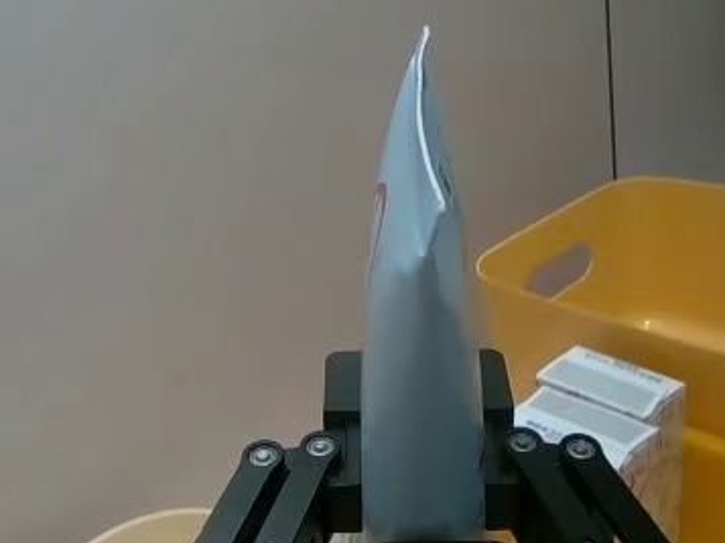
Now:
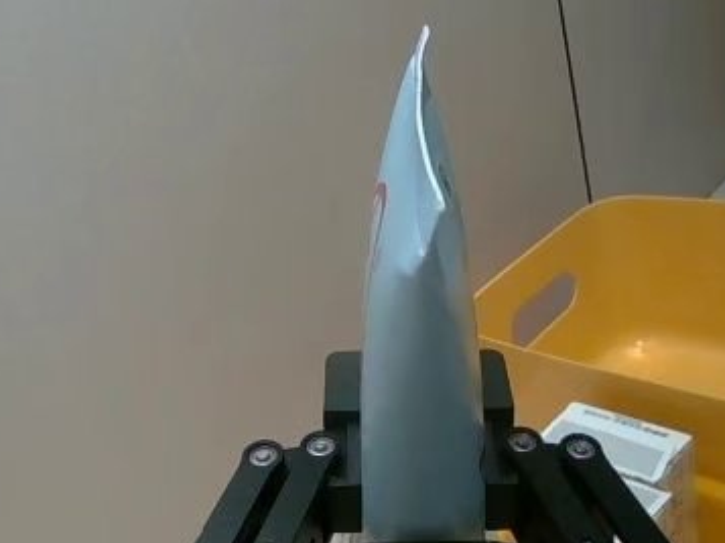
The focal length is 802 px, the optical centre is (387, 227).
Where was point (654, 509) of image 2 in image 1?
[639, 443]
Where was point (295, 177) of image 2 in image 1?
[336, 111]
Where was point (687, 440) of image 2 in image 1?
[680, 386]
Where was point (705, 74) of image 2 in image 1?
out of view
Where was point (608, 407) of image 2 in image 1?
[608, 353]
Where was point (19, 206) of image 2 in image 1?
[84, 94]
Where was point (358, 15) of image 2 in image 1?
out of view
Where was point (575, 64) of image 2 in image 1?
[615, 47]
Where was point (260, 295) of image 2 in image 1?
[292, 217]
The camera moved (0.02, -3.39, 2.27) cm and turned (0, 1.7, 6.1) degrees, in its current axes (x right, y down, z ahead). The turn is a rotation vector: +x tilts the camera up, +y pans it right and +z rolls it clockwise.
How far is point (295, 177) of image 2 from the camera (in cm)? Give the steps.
In image 1: (336, 111)
Lens distortion: small
With the camera's turn undone = (336, 111) rotated by (0, -1.7, -6.1) degrees = (300, 118)
Disparity in y = 118 - 177 = -59 px
Pixels from centre = 118 - 227 = -109 px
Depth = (focal length * move down - pixels from centre * move ahead) / disparity = (802 * (-3.39) - (-109) * 2.27) / (-59) = (-2718.78 - (-247.43)) / (-59) = -2471.35 / (-59) = 41.9 cm
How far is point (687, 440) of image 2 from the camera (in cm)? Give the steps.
In image 1: (680, 386)
Lens distortion: small
With the camera's turn undone = (680, 386) rotated by (0, -1.7, -6.1) degrees = (668, 354)
Disparity in y = 354 - 440 = -86 px
Pixels from centre = 354 - 227 = 127 px
Depth = (focal length * move down - pixels from centre * move ahead) / disparity = (802 * (-3.39) - 127 * 2.27) / (-86) = (-2718.78 - 288.29) / (-86) = -3007.07 / (-86) = 35.0 cm
